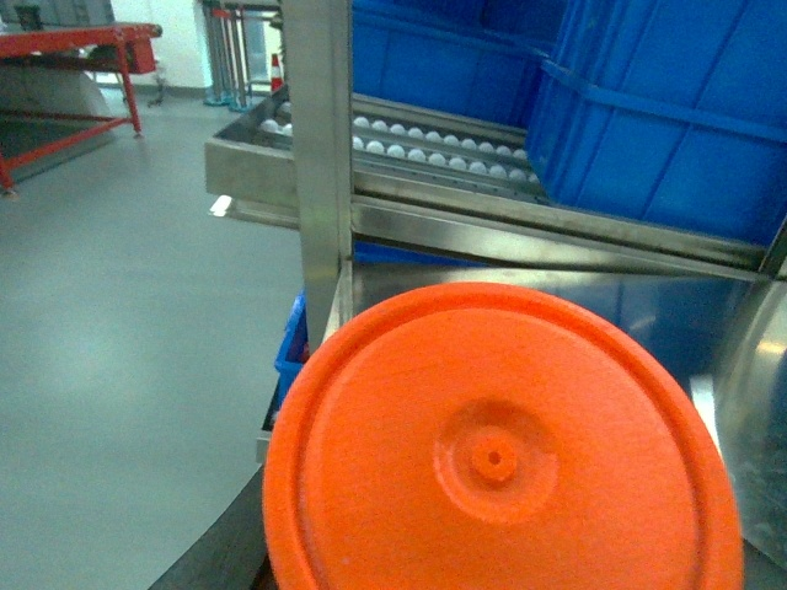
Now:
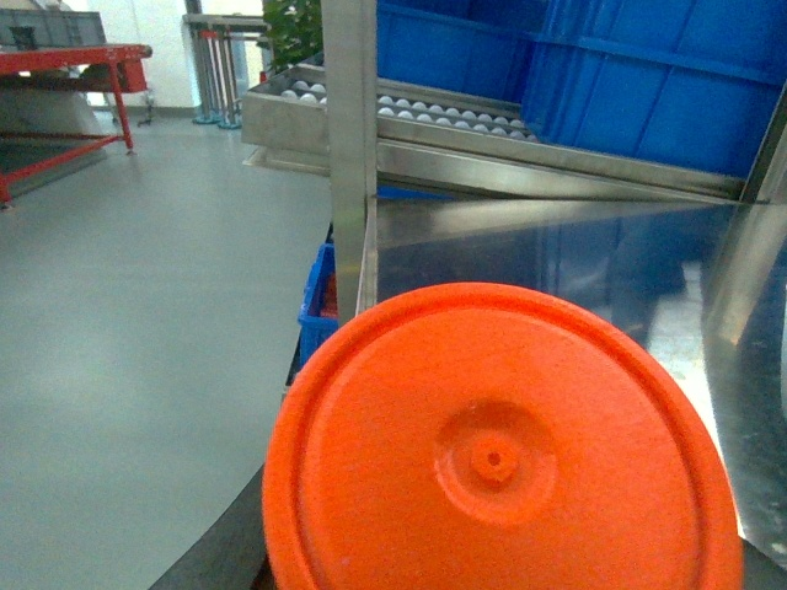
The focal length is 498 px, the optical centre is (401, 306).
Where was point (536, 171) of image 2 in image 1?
[531, 237]
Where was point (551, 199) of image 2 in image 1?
[546, 268]
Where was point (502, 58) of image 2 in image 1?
[509, 79]
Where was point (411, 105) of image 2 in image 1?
[406, 131]
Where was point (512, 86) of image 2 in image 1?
[520, 105]
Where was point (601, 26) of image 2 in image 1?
[612, 75]
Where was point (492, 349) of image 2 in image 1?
moved
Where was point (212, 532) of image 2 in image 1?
on the gripper
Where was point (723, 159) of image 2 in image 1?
[743, 224]
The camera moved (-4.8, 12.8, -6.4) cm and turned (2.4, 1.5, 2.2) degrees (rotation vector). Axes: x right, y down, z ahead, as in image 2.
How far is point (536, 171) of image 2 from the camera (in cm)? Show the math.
Same point in image 1: (531, 237)
Lens distortion: small
With the camera's turn undone = (531, 237) rotated by (-2.4, -1.5, -2.2) degrees = (514, 254)
Shift in y = 254 - 171 = 83 px
Pixels from centre = 254 - 306 = -52 px
Depth = (focal length · move down - pixels from centre · move ahead) / shift = (498 · 12.8 - (-52) · (-6.4)) / 83 = (6374.4 - 332.8) / 83 = 6041.6 / 83 = 72.8 cm
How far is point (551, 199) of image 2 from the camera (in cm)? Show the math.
Same point in image 1: (546, 268)
Lens distortion: small
With the camera's turn undone = (546, 268) rotated by (-2.4, -1.5, -2.2) degrees = (530, 284)
Shift in y = 284 - 199 = 85 px
Pixels from centre = 284 - 306 = -22 px
Depth = (focal length · move down - pixels from centre · move ahead) / shift = (498 · 12.8 - (-22) · (-6.4)) / 85 = (6374.4 - 140.8) / 85 = 6233.6 / 85 = 73.3 cm
